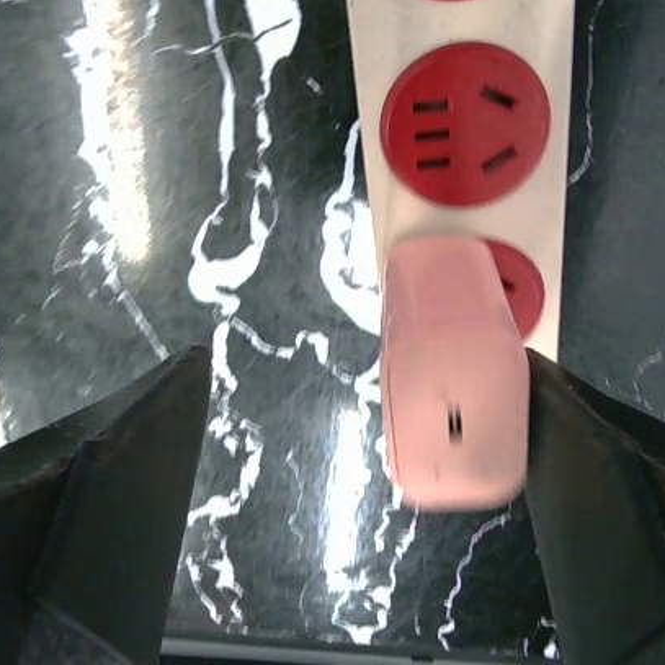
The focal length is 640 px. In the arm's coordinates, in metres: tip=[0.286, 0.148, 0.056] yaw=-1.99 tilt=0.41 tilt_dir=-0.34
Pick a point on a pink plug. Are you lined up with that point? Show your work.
Pink plug: at (453, 363)
Going straight down, the gripper lands at: (364, 275)
Offset right in the picture ~ 0.020 m
Offset up in the picture ~ 0.017 m (measured parallel to the ground, though from here the point appears below the landing spot)
Picture right, in the arm's axes = (cos(yaw), sin(yaw)) = (cos(-1.99), sin(-1.99)) = (-0.407, -0.913)
Picture up, in the arm's axes = (-sin(yaw), cos(yaw)) = (0.913, -0.407)
Move = offset right * picture right + offset up * picture up = 0.020 * (-0.407, -0.913) + 0.017 * (0.913, -0.407) = (0.007, -0.025) m
New position = tip + move = (0.286, 0.148) + (0.007, -0.025) = (0.293, 0.123) m
Distance to move = sqrt(0.007**2 + (-0.025)**2) = 0.026 m
Lined up (within 0.02 m)? 0.026 >= 0.02, so no
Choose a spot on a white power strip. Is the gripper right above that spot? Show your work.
White power strip: at (523, 18)
Going straight down, the gripper lands at: (364, 275)
Offset right in the picture ~ 0.034 m
Offset up in the picture ~ 0.073 m
Picture right, in the arm's axes = (cos(yaw), sin(yaw)) = (cos(-1.99), sin(-1.99)) = (-0.407, -0.913)
Picture up, in the arm's axes = (-sin(yaw), cos(yaw)) = (0.913, -0.407)
Move = offset right * picture right + offset up * picture up = 0.034 * (-0.407, -0.913) + 0.073 * (0.913, -0.407) = (0.053, -0.061) m
New position = tip + move = (0.286, 0.148) + (0.053, -0.061) = (0.339, 0.087) m
Distance to move = sqrt(0.053**2 + (-0.061)**2) = 0.081 m
Lined up (within 0.02 m)? 0.081 >= 0.02, so no
